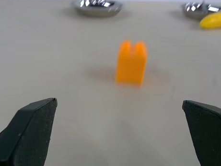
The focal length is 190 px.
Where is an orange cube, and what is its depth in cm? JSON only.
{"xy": [131, 62], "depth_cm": 22.2}
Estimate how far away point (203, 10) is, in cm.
50.9
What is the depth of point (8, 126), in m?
0.066
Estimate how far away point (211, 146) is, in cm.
7.6
